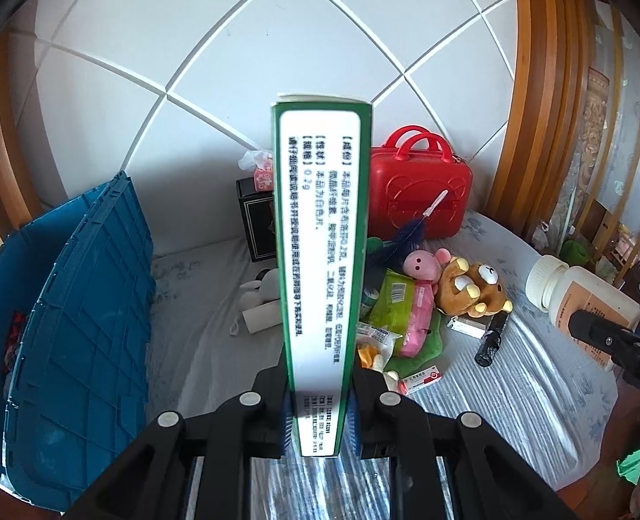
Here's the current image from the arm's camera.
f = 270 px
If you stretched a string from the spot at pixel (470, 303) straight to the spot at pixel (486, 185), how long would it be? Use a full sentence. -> The spot at pixel (486, 185) lies at a distance from the spot at pixel (470, 303) of about 72.6 cm.
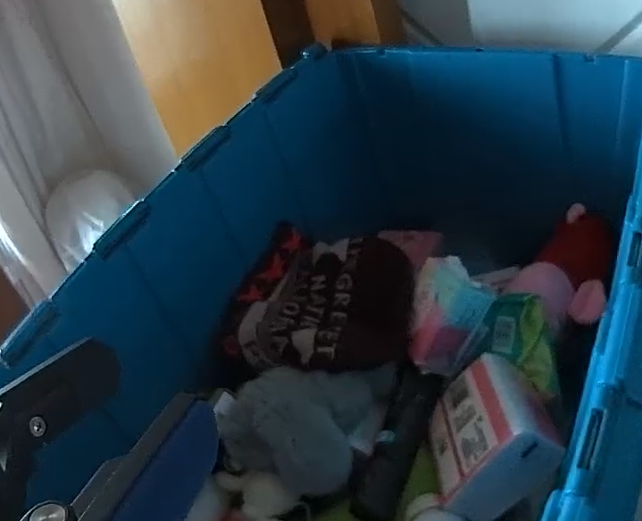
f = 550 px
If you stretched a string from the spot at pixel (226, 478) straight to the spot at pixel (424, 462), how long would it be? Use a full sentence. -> The spot at pixel (424, 462) lies at a distance from the spot at pixel (226, 478) of about 16.5 cm.
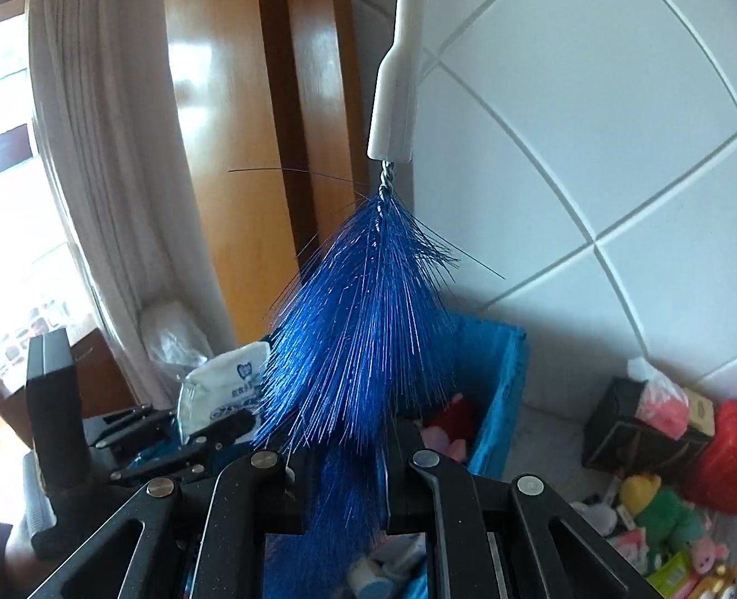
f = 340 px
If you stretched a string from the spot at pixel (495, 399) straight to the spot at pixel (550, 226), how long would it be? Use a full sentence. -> The spot at pixel (550, 226) lies at a distance from the spot at pixel (495, 399) of about 31.9 cm.
